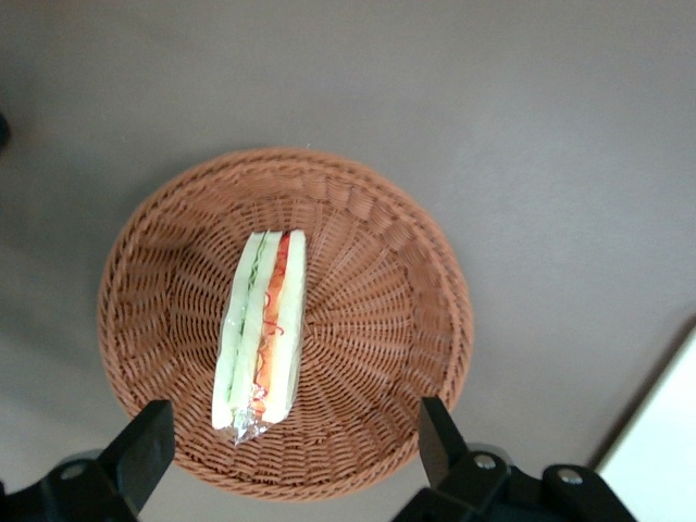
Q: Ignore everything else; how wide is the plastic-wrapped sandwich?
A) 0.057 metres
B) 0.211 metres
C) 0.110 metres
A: A)
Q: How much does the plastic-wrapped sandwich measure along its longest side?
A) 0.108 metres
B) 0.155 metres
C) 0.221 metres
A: B)
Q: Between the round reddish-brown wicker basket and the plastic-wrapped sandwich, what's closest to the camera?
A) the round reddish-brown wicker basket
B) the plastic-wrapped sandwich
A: B)
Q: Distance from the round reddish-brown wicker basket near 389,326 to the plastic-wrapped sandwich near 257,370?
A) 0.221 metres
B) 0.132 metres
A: B)
